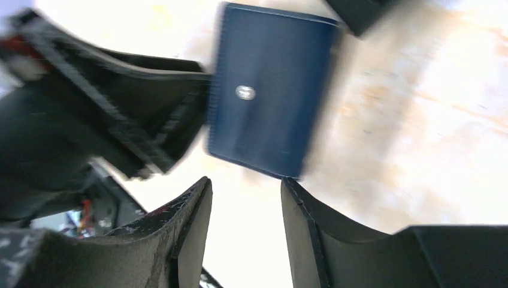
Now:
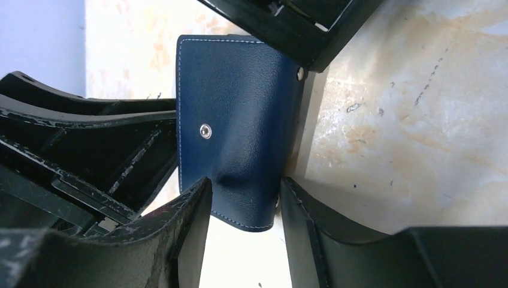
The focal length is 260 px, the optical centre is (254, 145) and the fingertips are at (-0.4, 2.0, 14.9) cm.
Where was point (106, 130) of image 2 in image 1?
[155, 83]
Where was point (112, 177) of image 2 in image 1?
[154, 128]
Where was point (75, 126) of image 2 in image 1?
[134, 73]
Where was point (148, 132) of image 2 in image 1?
[187, 90]
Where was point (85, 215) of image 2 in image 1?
[128, 160]
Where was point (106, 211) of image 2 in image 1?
[148, 160]
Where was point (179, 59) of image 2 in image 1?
[223, 24]
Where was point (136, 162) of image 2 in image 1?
[180, 117]
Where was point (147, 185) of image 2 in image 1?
[179, 139]
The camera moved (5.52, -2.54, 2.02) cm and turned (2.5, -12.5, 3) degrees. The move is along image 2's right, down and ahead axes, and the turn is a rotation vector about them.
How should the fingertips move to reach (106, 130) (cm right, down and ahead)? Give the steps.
In image 1: (155, 83)
Lens distortion: small
With the camera's turn undone = (155, 83) rotated by (-2.5, 12.5, -3) degrees = (214, 102)
Parallax in x = 214 - 106 = 108 px
Pixels from centre = 214 - 254 = -40 px
Depth = (focal length * move right - pixels from centre * move ahead) / parallax = (260 * 5.52 - (-40) * 2.02) / 108 = (1435.2 - (-80.8)) / 108 = 1516 / 108 = 14.0 cm
Right of the camera = (x - centre x) * depth / focal length = (106 - 254) * 14.0 / 260 = -8.0 cm
Down from the camera = (y - centre y) * depth / focal length = (130 - 145) * 14.0 / 260 = -0.8 cm
Offset = (right, down, depth) - fingertips = (-8.0, -0.8, 14.0) - (-0.4, 2.0, 14.9) = (-7.6, -2.8, -0.9) cm
Between the fingers? no
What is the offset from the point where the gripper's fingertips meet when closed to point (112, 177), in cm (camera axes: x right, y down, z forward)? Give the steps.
In image 1: (154, 128)
Lens distortion: small
With the camera's turn undone = (154, 128) rotated by (-2.5, 12.5, -3) degrees = (215, 144)
Parallax in x = 215 - 112 = 103 px
Pixels from centre = 215 - 254 = -39 px
Depth = (focal length * move right - pixels from centre * move ahead) / parallax = (260 * 5.52 - (-39) * 2.02) / 103 = (1435.2 - (-78.78)) / 103 = 1513.98 / 103 = 14.7 cm
Right of the camera = (x - centre x) * depth / focal length = (112 - 254) * 14.7 / 260 = -8.0 cm
Down from the camera = (y - centre y) * depth / focal length = (177 - 145) * 14.7 / 260 = 1.8 cm
Offset = (right, down, depth) - fingertips = (-8.0, 1.8, 14.7) - (-0.4, 2.0, 14.9) = (-7.6, -0.2, -0.2) cm
Between the fingers? no
